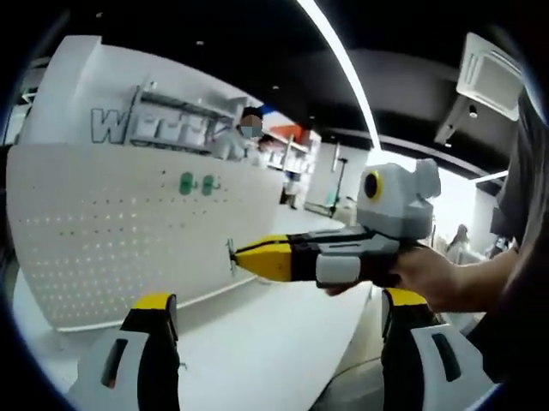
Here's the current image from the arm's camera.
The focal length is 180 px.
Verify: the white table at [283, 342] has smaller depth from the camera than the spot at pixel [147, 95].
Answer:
Yes.
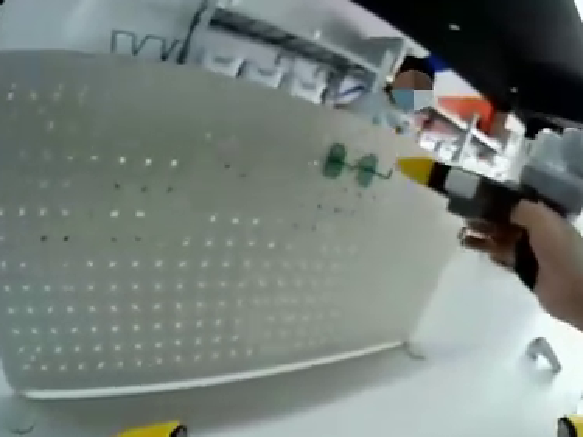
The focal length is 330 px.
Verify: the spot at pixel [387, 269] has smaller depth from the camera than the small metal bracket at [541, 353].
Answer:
Yes.
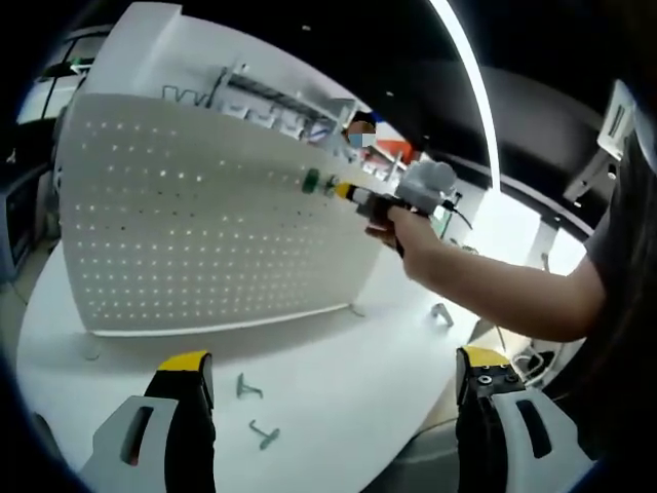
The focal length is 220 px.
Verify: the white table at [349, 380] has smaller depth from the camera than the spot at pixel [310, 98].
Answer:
Yes.
